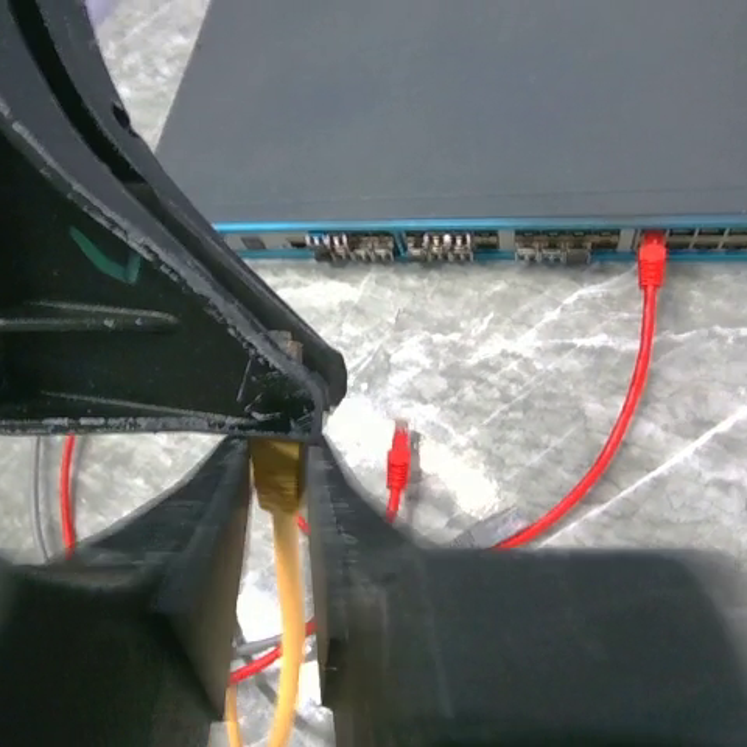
How far would my fingertips travel in a straight line to get to the red plug near (399, 458)? Round it.
21 centimeters away.
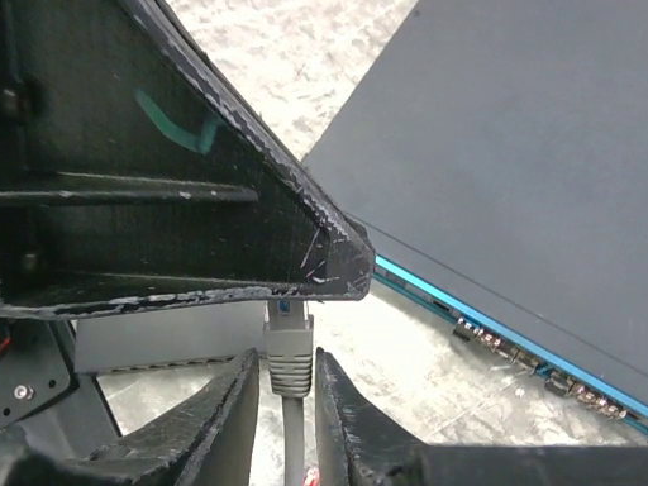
How far would my fingertips travel in a straight line to get to the black slab? Round it.
27 centimeters away.
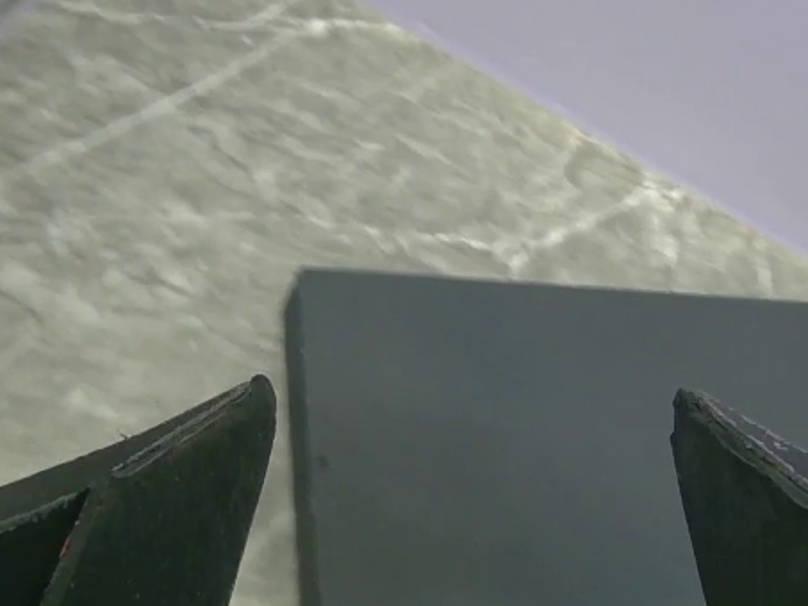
How far would my fingertips travel in a straight line to get to the black slab? Round it.
21 centimeters away.
